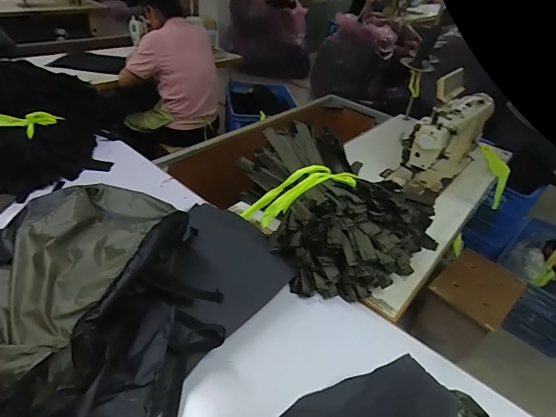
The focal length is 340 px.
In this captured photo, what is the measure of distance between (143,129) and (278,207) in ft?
3.990

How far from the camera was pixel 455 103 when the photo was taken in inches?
52.11

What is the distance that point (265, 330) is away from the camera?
72.9 centimetres

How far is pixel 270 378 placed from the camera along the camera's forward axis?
70.3 centimetres

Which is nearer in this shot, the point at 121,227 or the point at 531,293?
the point at 121,227

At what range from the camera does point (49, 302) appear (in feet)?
1.769

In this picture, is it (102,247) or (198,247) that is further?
(198,247)

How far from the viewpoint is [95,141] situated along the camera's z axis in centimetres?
115.8

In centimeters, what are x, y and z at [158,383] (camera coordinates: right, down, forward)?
(-18.9, 27.8, 54.6)

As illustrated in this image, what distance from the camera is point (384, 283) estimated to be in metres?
0.755

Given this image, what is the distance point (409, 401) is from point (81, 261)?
1.789 ft

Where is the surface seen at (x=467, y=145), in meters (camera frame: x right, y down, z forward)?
(0.731, -0.241, 1.326)

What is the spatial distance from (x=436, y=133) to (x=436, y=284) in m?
0.576

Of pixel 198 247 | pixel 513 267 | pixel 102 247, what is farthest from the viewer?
pixel 513 267

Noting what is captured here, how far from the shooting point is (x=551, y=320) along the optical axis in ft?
4.804

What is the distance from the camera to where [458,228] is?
1039 millimetres

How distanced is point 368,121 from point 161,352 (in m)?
1.536

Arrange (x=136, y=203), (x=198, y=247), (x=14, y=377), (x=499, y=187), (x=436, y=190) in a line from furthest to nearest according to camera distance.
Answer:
1. (x=499, y=187)
2. (x=436, y=190)
3. (x=198, y=247)
4. (x=136, y=203)
5. (x=14, y=377)

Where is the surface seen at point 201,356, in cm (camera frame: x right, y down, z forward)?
(-13.7, 26.7, 61.9)

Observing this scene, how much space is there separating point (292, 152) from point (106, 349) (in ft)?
2.098

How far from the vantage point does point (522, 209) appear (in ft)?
5.234

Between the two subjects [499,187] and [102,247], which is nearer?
[102,247]

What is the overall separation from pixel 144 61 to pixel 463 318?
167.3 centimetres
